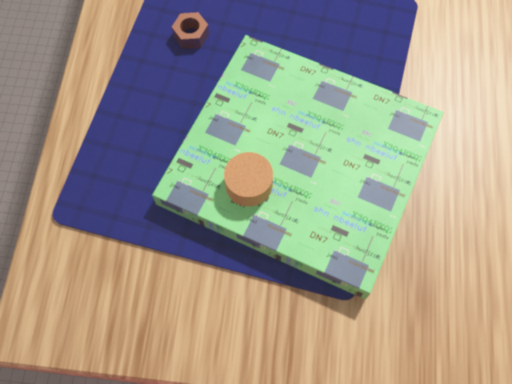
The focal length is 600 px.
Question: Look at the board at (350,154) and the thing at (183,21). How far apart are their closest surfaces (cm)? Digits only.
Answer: 3

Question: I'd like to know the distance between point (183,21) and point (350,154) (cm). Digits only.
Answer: 18

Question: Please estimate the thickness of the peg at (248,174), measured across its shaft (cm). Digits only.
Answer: 3

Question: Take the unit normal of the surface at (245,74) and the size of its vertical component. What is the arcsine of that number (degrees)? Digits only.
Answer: 90

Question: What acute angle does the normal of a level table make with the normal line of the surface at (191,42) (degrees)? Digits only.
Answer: 89

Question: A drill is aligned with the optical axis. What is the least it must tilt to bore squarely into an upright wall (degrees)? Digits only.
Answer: 67

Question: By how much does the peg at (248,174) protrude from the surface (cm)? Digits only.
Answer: 2

